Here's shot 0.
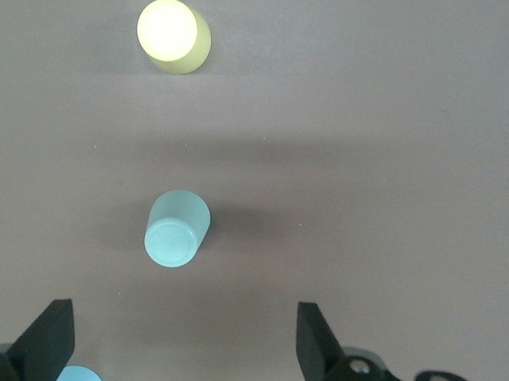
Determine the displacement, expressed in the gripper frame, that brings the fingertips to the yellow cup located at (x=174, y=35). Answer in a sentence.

Travel 2.5 centimeters left, 16.5 centimeters up and 21.1 centimeters forward.

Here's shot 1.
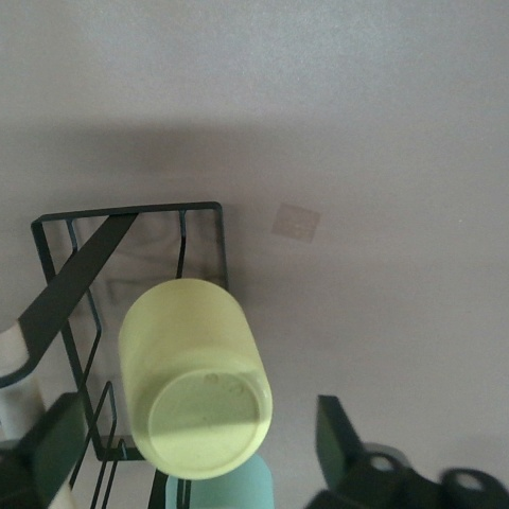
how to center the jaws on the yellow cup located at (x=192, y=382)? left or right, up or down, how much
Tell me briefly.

0.4 centimeters left and 1.1 centimeters up.

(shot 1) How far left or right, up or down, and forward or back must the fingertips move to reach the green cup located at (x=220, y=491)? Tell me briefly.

Roughly 0.5 centimeters right, 9.2 centimeters down and 7.3 centimeters forward.

